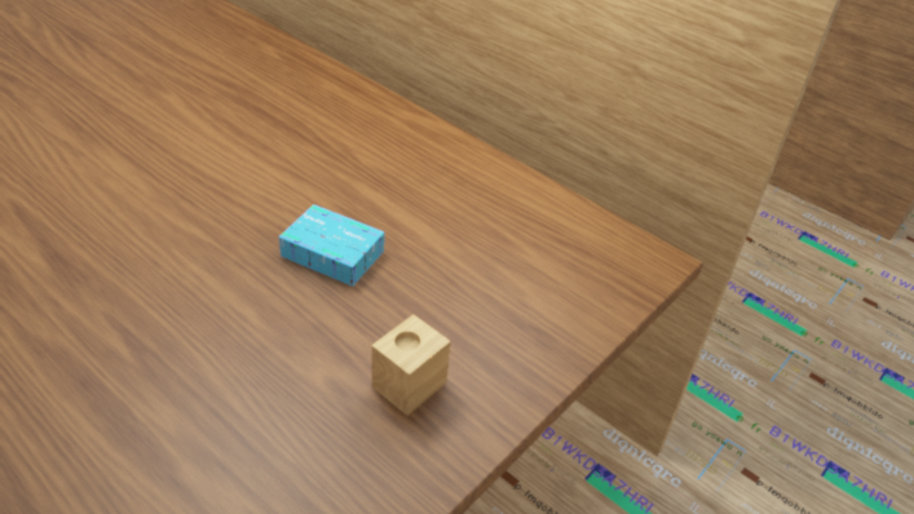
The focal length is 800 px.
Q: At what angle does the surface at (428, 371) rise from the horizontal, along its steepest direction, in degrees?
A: around 90°
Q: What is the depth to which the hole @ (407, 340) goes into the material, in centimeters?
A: around 1.1 cm
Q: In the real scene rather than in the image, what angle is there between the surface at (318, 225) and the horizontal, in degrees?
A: around 0°
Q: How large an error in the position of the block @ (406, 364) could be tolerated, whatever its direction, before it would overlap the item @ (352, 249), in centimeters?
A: around 14.7 cm
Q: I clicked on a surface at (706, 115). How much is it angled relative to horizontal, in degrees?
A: around 90°
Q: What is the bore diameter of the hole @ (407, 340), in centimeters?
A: around 3.1 cm
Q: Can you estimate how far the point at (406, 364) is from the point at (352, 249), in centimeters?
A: around 25.0 cm
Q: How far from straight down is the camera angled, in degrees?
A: around 48°
